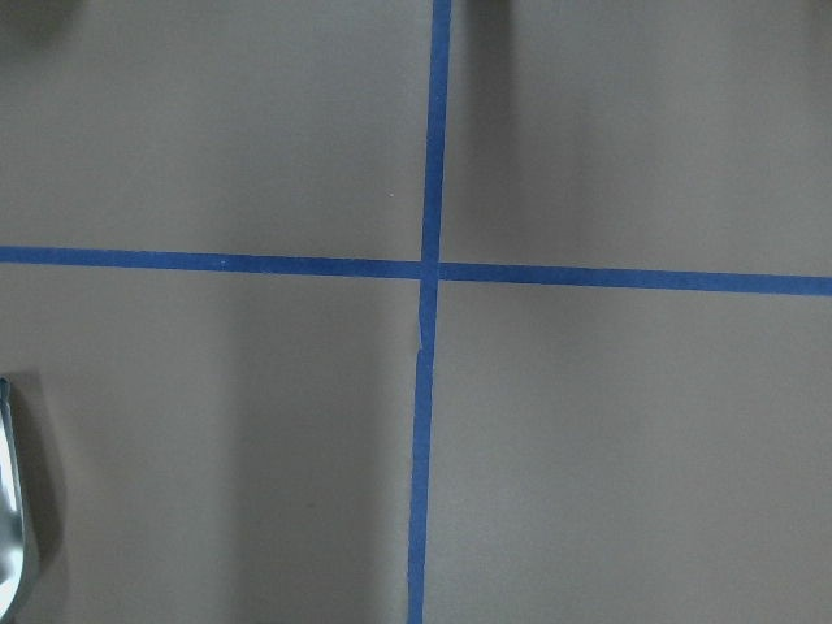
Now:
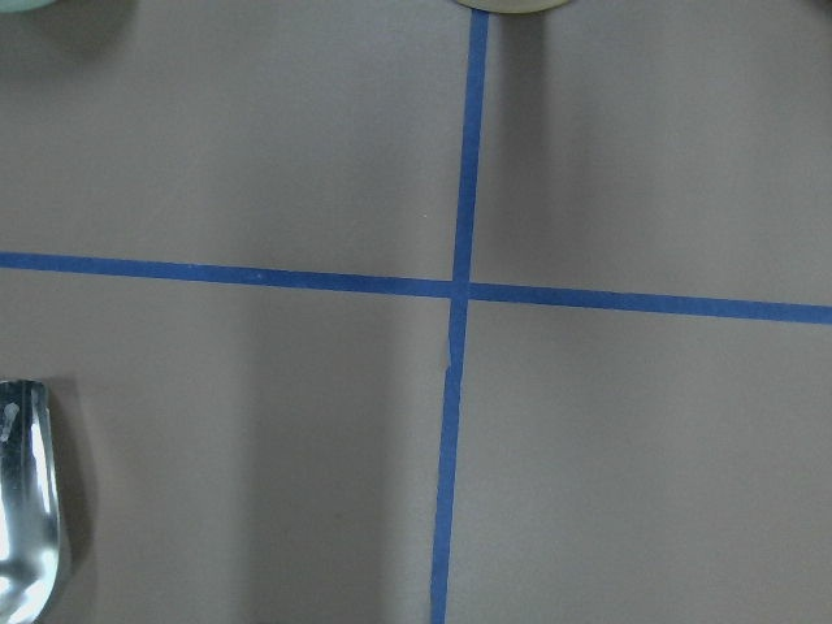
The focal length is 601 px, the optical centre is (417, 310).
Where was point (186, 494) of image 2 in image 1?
[156, 488]
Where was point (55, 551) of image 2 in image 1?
[21, 551]
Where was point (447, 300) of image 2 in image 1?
[417, 282]
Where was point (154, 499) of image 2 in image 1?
[123, 494]
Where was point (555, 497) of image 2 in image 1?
[533, 480]
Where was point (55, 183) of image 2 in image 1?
[10, 172]
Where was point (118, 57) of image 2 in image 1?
[71, 39]
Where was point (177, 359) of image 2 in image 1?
[142, 350]
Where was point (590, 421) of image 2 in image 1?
[567, 402]
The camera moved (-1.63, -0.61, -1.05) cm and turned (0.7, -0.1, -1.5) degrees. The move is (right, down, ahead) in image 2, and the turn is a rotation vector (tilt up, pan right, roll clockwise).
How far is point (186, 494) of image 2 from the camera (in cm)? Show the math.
Match in image 1: (156, 488)
Lens distortion: small
Corrected for the turn = (156, 488) rotated by (-0.7, 0.1, 1.5) degrees = (152, 489)
Shift in x = 152 - 186 = -34 px
Pixels from centre = 152 - 417 = -265 px
Depth = (focal length * move right - pixels from centre * move ahead) / shift = (601 * (-1.63) - (-265) * (-1.05)) / (-34) = (-979.63 - 278.25) / (-34) = -1257.88 / (-34) = 37.0 cm
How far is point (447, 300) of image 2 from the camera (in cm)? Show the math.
Match in image 1: (417, 282)
Lens distortion: small
Corrected for the turn = (417, 282) rotated by (-0.7, 0.1, 1.5) degrees = (419, 289)
Shift in x = 419 - 447 = -28 px
Pixels from centre = 419 - 417 = 2 px
Depth = (focal length * move right - pixels from centre * move ahead) / shift = (601 * (-1.63) - 2 * (-1.05)) / (-28) = (-979.63 - (-2.1)) / (-28) = -977.53 / (-28) = 34.9 cm
